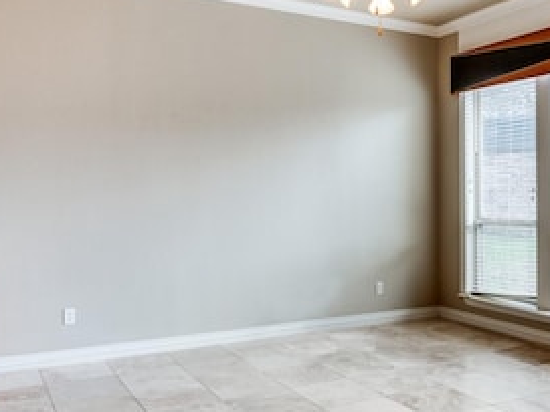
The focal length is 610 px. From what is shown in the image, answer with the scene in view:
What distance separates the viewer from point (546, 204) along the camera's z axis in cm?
500

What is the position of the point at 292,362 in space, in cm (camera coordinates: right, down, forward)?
(15, 119, 471)

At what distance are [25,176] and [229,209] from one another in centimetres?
159

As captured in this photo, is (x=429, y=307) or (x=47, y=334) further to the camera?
(x=429, y=307)

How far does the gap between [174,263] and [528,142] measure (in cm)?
321

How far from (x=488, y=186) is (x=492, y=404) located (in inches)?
99.9

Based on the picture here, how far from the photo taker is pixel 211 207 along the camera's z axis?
5.20 meters

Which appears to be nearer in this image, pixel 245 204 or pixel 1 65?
pixel 1 65

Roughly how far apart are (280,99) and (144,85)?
1.21 metres

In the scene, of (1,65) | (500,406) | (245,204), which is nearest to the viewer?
(500,406)

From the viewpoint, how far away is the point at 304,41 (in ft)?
18.2

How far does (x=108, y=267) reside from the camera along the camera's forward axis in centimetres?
483

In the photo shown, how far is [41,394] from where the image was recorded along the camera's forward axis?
162 inches

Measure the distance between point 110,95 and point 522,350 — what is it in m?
3.88

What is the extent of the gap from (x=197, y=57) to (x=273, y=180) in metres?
1.24

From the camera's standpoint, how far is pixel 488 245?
5699 mm

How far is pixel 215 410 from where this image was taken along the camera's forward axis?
12.3 feet

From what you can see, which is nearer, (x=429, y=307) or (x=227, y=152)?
(x=227, y=152)

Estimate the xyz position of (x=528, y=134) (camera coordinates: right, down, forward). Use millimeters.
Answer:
(2248, -637, 5176)

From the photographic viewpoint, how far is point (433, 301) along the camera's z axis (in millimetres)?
6301

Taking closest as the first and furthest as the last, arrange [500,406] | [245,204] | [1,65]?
[500,406]
[1,65]
[245,204]

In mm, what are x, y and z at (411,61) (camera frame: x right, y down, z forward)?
(1409, -1486, 6083)

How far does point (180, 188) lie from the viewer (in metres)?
5.07
